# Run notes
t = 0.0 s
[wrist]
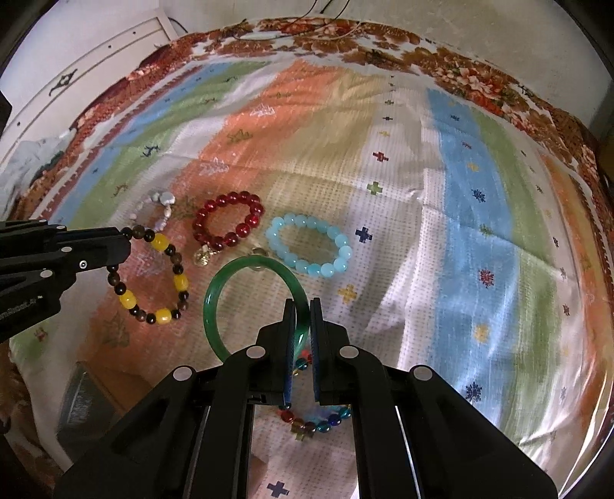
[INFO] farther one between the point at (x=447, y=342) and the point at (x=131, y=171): the point at (x=131, y=171)
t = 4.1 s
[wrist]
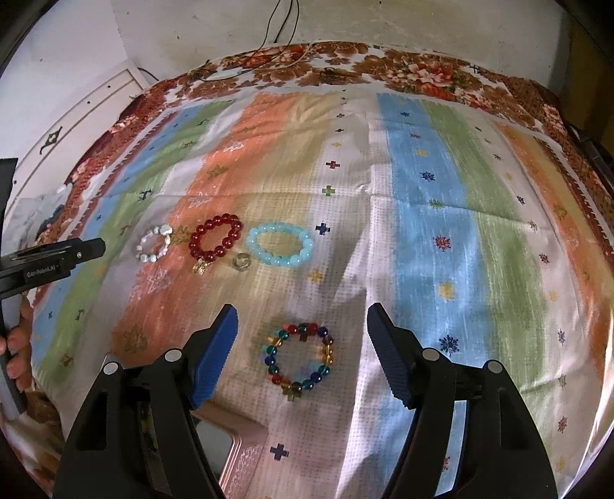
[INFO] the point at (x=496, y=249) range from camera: 226 mm
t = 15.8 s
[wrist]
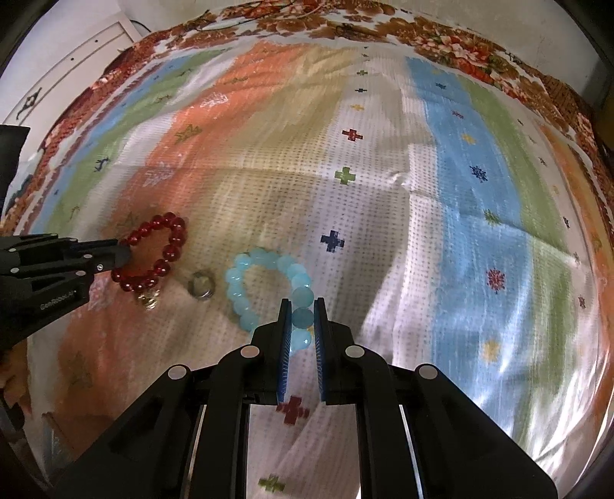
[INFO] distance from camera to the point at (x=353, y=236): 164 mm
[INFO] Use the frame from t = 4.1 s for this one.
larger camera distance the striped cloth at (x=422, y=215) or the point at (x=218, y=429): the striped cloth at (x=422, y=215)
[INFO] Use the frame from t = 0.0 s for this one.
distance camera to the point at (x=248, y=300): 187 mm
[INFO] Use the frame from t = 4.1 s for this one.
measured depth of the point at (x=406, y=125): 385 mm
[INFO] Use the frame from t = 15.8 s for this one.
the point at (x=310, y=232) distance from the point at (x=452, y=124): 236 mm
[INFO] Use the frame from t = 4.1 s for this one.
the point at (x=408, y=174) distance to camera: 298 mm
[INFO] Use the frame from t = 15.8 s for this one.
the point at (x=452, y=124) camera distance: 221 mm
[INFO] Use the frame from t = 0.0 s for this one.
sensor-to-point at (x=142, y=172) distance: 266 mm
